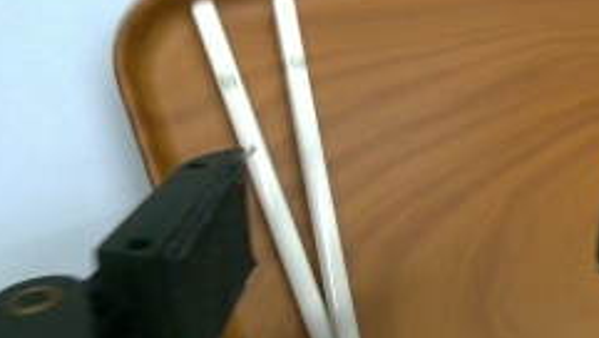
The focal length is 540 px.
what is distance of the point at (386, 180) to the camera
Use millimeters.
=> 164 millimeters
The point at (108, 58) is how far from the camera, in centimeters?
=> 18 centimeters
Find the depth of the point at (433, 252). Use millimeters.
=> 156 millimeters
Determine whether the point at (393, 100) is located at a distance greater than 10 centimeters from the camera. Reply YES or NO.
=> YES
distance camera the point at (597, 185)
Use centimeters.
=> 17 centimeters
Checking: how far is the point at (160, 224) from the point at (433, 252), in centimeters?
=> 10 centimeters
